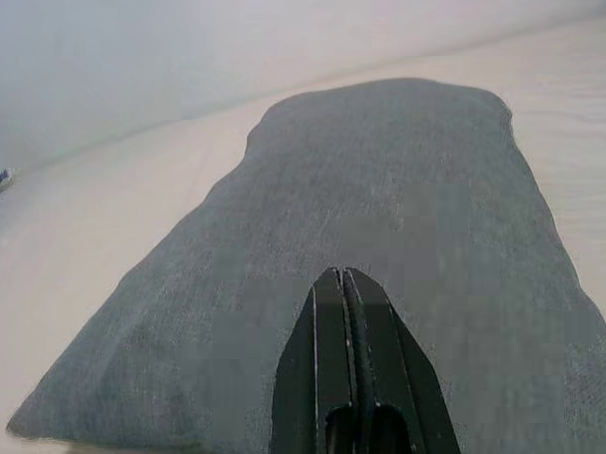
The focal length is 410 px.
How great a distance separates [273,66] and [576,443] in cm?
85.7

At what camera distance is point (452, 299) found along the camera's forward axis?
0.555 feet

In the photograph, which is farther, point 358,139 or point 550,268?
point 358,139

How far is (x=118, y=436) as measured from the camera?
0.587ft

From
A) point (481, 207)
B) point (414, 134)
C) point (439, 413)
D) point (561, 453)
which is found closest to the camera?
point (439, 413)

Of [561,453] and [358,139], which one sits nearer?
[561,453]

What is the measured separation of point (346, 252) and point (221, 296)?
0.061 meters

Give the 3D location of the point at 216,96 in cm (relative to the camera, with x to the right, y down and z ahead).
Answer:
(-19.1, -28.7, 89.5)

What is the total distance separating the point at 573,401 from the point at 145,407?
0.162 m

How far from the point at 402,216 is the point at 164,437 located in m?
0.147

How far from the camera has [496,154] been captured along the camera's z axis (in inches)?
10.27

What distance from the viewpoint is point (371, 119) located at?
29.5cm

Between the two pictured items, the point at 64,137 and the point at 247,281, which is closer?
the point at 247,281

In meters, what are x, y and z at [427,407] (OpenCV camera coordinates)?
(0.021, 0.031, 0.068)

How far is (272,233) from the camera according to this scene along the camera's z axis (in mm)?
213

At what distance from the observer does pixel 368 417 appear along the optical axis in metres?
0.068

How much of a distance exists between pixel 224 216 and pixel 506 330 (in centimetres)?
15.6

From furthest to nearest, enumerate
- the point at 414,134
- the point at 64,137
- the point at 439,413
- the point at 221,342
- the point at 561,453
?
the point at 64,137 → the point at 414,134 → the point at 221,342 → the point at 561,453 → the point at 439,413

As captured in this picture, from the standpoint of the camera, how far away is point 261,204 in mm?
231

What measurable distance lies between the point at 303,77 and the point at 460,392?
829mm

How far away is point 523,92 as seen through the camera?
0.554 metres

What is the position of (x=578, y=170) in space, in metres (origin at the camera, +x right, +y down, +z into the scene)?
(0.261, -0.054, 0.382)

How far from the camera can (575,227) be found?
0.319 m
